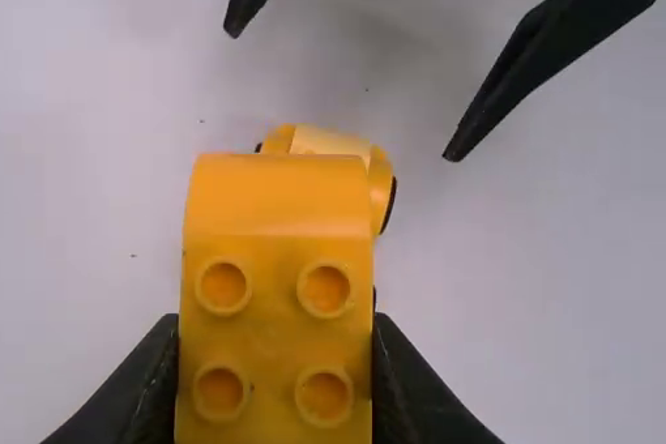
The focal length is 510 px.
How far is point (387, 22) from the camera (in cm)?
27.5
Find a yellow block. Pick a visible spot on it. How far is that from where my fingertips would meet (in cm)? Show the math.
Where the fingertips would meet: at (268, 344), depth ~ 9.5 cm
Yellow block: at (276, 311), depth ~ 8.6 cm
Forward = object depth - fingertip depth = 8.6 - 9.5 = -0.9 cm
Right of the fingertips ~ 0.1 cm
Down from the fingertips ~ -0.9 cm
Straight-line distance = sqrt(forward**2 + right**2 + down**2) = sqrt((-0.9)**2 + 0.1**2 + (-0.9)**2) = 1.3 cm
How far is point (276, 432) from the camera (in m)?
0.083
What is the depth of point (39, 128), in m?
0.246
